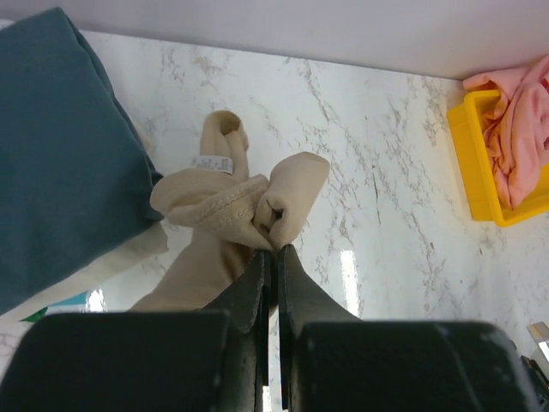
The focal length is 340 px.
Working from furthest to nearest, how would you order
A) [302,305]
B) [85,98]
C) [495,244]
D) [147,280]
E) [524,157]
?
[495,244]
[524,157]
[147,280]
[85,98]
[302,305]

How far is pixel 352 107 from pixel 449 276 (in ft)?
1.135

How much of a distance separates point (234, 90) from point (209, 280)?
14.83 inches

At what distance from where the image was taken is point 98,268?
0.986ft

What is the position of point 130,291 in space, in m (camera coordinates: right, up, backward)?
(-0.175, -0.099, -0.394)

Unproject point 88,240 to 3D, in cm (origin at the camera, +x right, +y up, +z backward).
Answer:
(-15.5, -2.7, -27.2)

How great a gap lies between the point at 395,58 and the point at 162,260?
19.10 inches

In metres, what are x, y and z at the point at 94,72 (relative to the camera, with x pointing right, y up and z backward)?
(-0.155, 0.114, -0.280)

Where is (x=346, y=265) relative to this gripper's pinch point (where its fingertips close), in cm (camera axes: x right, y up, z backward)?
(10.5, -7.1, -36.8)

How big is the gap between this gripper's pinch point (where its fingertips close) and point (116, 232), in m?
0.185

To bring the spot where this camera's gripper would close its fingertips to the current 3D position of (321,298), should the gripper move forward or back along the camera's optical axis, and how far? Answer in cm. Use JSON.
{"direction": "back", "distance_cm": 6.4}

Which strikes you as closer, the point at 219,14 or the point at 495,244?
the point at 219,14

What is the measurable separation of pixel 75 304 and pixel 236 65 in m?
0.367

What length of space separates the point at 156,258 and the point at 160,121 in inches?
6.85

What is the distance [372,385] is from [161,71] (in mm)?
478

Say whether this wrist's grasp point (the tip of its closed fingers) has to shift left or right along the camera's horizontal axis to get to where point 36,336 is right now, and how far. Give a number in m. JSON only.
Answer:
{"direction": "left", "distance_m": 0.022}

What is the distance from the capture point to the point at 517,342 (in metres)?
0.658

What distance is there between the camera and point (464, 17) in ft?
1.506

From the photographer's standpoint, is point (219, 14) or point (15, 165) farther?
point (219, 14)

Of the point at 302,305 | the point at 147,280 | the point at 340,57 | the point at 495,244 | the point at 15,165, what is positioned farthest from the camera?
the point at 495,244

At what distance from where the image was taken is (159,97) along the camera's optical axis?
43.2 cm

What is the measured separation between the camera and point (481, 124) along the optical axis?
66.3cm

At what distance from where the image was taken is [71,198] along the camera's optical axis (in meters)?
0.262

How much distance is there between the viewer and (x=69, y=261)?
10.59 inches

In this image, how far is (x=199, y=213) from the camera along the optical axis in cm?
14.2

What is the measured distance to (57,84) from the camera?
0.266 m

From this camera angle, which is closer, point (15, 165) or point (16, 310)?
point (15, 165)
